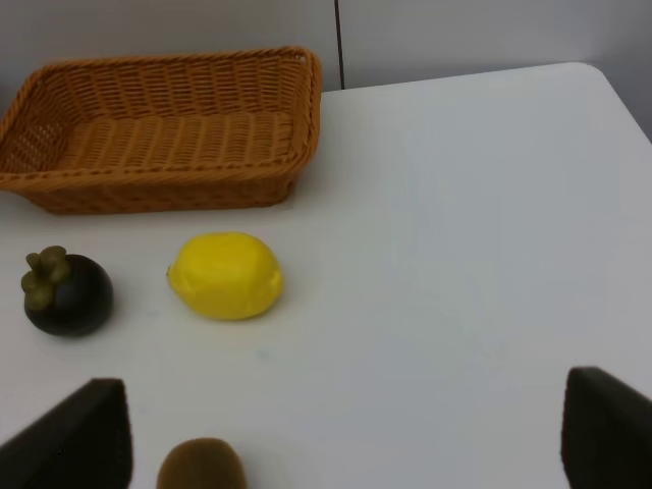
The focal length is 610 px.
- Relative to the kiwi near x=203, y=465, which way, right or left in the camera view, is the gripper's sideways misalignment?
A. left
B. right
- B
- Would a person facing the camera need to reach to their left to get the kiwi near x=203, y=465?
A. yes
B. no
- B
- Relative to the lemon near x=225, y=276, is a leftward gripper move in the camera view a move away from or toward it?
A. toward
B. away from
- A
